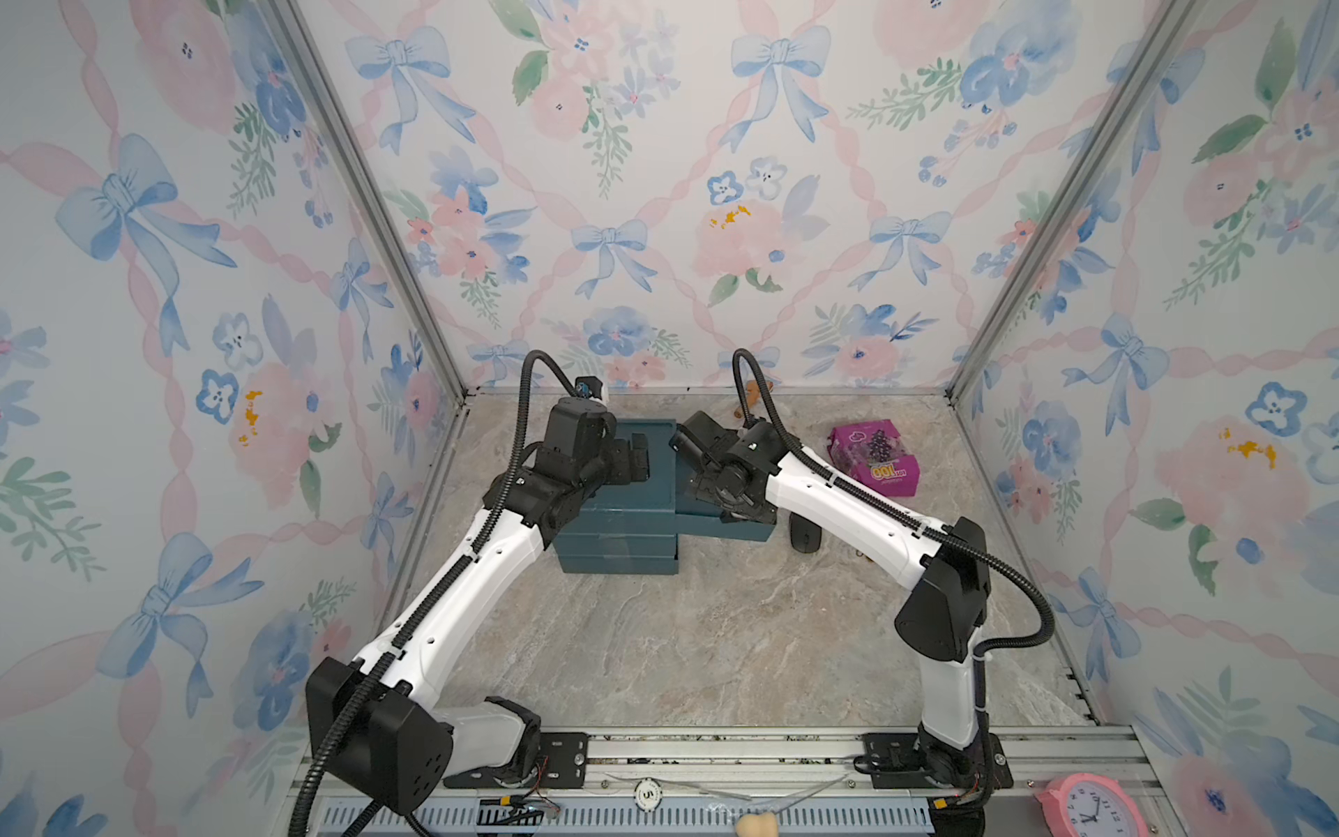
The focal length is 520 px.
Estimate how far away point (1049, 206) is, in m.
0.924
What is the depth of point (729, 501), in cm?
65.9
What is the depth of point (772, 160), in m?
0.883
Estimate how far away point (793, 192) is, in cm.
92.5
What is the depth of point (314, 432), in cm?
77.1
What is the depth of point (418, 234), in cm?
96.4
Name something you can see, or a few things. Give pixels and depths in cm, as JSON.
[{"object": "teal drawer cabinet", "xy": [625, 530], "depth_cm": 81.9}, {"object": "aluminium base rail", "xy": [819, 768], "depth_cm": 76.5}]
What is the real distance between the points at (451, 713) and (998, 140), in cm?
113.2
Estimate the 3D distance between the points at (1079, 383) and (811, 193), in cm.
57.1
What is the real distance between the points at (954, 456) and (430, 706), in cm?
107.4
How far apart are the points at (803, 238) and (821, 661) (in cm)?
75.7
